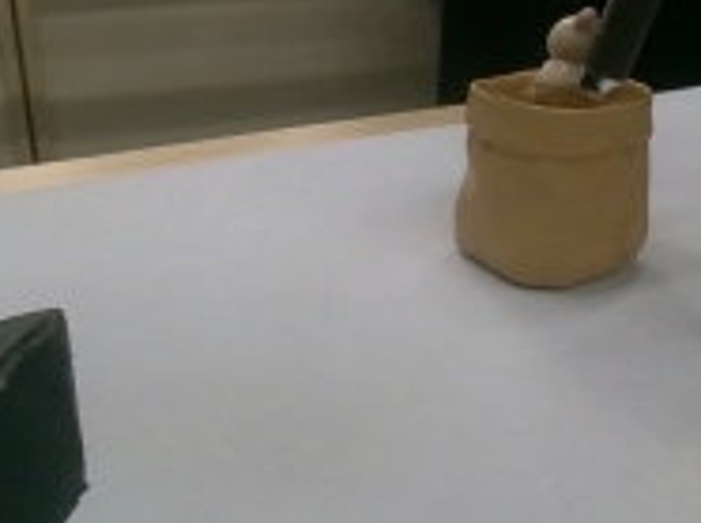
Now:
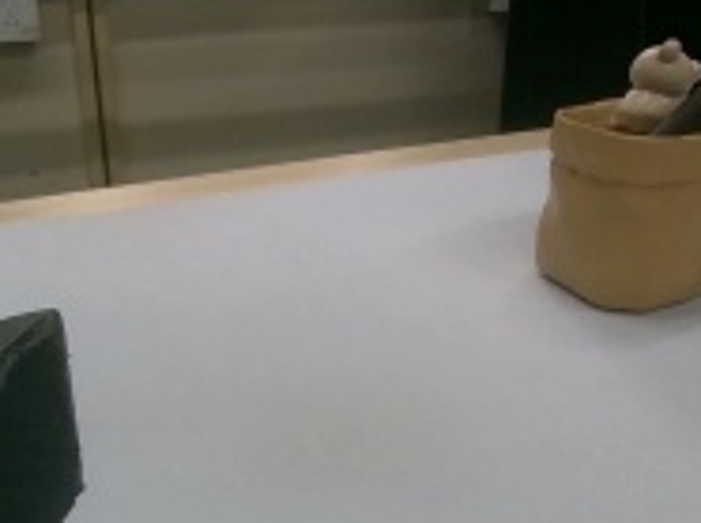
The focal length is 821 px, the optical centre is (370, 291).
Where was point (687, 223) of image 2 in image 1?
[605, 198]
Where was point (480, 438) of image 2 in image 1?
[388, 425]
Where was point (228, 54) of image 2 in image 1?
[157, 28]
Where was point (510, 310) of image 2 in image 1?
[427, 289]
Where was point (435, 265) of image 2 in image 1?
[352, 244]
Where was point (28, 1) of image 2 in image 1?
out of view
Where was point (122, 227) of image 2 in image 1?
[23, 209]
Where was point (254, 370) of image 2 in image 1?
[154, 359]
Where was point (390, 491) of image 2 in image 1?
[290, 484]
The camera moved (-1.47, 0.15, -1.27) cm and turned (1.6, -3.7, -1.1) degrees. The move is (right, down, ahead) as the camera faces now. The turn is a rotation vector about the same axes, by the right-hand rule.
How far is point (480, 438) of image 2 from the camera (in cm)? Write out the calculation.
In image 1: (388, 425)
Lens distortion: small
Corrected for the turn = (388, 425) rotated by (-1.6, 3.7, 1.1) degrees = (439, 450)
Shift in x = 439 - 480 = -41 px
Pixels from centre = 439 - 370 = 69 px
Depth = (focal length · move right - pixels from centre · move ahead) / shift = (821 · (-1.47) - 69 · (-1.27)) / (-41) = (-1206.87 - (-87.63)) / (-41) = -1119.24 / (-41) = 27.3 cm
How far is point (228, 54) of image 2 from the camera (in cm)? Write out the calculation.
In image 1: (157, 28)
Lens distortion: small
Corrected for the turn = (157, 28) rotated by (-1.6, 3.7, 1.1) degrees = (219, 53)
Shift in x = 219 - 228 = -9 px, too small to triangulate
Estimated depth ≈ 151.6 cm
